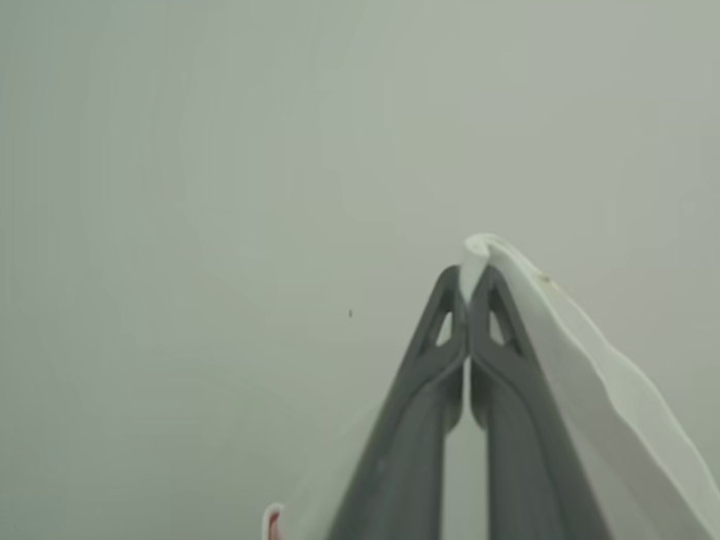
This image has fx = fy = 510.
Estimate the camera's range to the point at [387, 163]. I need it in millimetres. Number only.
476
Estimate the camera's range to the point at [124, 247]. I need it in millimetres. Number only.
477
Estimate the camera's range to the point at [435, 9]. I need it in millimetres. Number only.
444
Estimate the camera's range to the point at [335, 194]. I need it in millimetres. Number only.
480
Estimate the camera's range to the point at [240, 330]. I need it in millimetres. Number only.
504
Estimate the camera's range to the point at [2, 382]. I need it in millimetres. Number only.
498
